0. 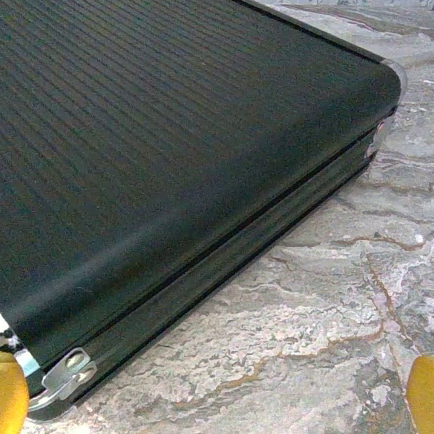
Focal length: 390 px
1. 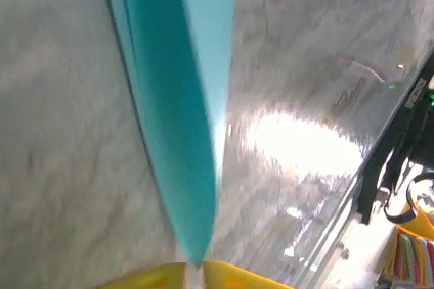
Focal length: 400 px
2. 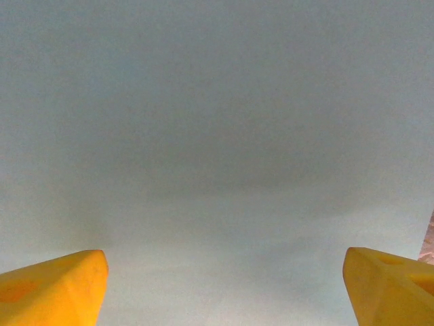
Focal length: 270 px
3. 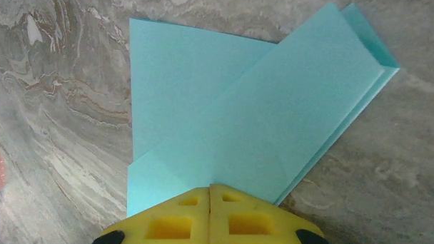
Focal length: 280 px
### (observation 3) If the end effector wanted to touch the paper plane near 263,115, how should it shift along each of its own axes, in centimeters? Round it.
1 to the right, 4 up, 1 back

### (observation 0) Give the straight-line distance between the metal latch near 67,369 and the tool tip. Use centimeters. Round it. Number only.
4

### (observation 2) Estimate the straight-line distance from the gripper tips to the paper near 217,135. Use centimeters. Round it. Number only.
4

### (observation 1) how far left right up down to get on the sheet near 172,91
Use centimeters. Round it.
0 to the left, 5 up

